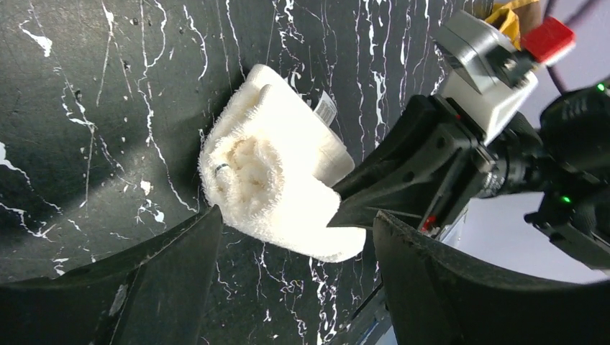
How far to the side of the end effector does the white towel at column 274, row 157 lie in mm?
Left: 14 millimeters.

Determine the axial distance between the fingertips and the tag.
[A] 150 millimeters [B] 37 millimeters [C] 75 millimeters
[A]

Operator question: is the tag on the right of the gripper?
[A] Yes [B] No
[A]

